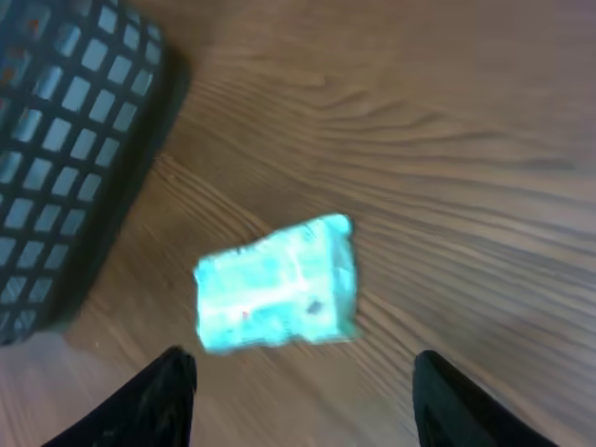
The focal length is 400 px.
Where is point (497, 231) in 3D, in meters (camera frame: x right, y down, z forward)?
(0.110, 0.004, 0.218)

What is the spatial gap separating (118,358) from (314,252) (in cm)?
24.2

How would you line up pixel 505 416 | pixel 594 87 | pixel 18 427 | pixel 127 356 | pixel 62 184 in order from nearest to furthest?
pixel 505 416 → pixel 594 87 → pixel 62 184 → pixel 127 356 → pixel 18 427

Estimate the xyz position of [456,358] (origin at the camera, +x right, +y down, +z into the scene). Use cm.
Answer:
(8.7, 7.4, 21.6)

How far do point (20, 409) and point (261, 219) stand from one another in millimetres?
379

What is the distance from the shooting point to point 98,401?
1.258 feet

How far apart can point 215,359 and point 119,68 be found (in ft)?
0.821

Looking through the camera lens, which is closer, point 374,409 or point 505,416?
point 505,416

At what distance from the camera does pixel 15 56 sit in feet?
0.926

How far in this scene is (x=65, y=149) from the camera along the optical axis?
1.101 ft

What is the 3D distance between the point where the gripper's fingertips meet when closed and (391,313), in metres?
0.158

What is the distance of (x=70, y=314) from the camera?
427mm

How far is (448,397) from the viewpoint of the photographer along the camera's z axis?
2.79 inches

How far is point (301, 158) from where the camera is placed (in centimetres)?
30.8

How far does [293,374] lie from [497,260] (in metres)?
0.149

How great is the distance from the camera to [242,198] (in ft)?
1.093

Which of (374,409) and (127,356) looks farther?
(127,356)

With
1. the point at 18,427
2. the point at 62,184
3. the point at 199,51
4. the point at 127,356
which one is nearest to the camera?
the point at 62,184

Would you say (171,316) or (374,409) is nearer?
(374,409)

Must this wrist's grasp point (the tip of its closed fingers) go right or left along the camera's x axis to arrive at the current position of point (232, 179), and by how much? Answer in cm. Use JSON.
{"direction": "left", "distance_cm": 5.8}

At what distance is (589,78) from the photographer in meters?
0.208

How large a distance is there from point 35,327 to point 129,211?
0.465ft

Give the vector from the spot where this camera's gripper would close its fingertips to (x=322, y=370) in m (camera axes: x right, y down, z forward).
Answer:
(0.013, 0.061, 0.165)

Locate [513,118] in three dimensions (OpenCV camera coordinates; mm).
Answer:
(124, -60, 226)

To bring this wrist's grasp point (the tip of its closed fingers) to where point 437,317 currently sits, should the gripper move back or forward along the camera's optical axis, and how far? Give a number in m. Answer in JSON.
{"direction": "forward", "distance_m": 0.132}

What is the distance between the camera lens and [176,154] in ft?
1.298

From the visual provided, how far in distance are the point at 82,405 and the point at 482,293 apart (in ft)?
1.261
